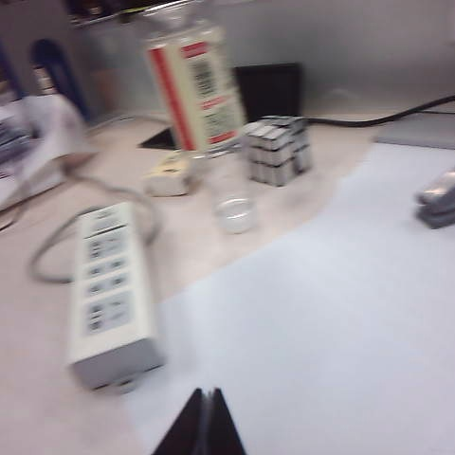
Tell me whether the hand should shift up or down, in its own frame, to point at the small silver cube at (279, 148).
Down.
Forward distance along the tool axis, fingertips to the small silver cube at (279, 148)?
0.37 meters.
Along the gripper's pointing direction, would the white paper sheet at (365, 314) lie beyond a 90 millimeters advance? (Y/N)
Y.
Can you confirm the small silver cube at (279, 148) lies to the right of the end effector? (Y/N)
Y.
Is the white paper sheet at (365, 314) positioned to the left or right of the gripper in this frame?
Right.
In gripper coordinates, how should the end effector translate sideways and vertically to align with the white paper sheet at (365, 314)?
0.09 meters right, then 0.12 meters down.
